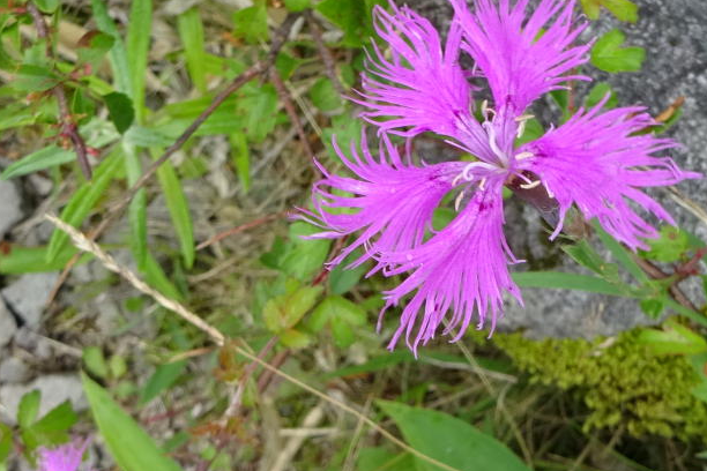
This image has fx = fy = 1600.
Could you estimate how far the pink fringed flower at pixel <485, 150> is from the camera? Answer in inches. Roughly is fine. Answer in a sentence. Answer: The distance between the lens and the pink fringed flower at pixel <485, 150> is 8 inches.
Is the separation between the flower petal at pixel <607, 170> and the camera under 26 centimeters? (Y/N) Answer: Y
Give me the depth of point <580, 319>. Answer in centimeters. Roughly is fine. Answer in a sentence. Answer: Looking through the camera, point <580, 319> is about 25 centimeters away.
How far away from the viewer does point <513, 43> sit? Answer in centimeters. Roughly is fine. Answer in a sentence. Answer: The depth of point <513, 43> is 20 centimeters.
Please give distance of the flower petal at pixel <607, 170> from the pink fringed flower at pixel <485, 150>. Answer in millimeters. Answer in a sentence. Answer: The distance of the flower petal at pixel <607, 170> from the pink fringed flower at pixel <485, 150> is about 16 millimeters.
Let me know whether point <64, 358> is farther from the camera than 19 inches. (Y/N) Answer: N
